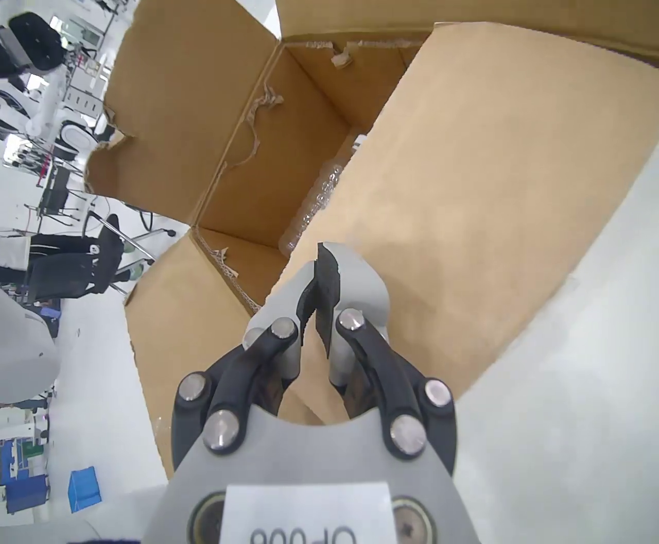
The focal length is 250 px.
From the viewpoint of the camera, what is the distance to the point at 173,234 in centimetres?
202.7

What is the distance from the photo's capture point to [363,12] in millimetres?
169

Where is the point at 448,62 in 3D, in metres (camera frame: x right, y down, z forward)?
(0.074, -0.115, 0.129)

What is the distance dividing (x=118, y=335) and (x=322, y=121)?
3.110 m

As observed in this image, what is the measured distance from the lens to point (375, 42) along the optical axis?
177 millimetres

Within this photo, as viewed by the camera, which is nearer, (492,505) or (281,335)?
(281,335)

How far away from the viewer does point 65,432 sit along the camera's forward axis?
293.5cm

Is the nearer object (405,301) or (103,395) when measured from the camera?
(405,301)

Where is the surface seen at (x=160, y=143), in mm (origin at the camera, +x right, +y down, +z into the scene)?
(-157, -122, 242)

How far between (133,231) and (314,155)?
287.1 centimetres

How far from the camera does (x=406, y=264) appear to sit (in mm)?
130

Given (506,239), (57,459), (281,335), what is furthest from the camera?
(57,459)

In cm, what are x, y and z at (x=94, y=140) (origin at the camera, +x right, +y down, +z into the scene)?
(-159.7, -90.2, 168.9)

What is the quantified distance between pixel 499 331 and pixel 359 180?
0.110m

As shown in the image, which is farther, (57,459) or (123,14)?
(123,14)

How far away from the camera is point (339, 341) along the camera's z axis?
0.083 metres

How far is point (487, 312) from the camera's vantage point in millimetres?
107

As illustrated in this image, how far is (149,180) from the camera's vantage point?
0.824 feet

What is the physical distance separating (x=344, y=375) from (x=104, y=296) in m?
3.793

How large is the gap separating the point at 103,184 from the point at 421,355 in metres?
0.299

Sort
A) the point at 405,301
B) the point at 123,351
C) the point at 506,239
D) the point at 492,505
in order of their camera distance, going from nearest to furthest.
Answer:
the point at 506,239 → the point at 405,301 → the point at 492,505 → the point at 123,351

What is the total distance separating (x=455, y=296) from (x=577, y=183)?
68 mm

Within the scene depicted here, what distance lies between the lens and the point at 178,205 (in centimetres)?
27.6
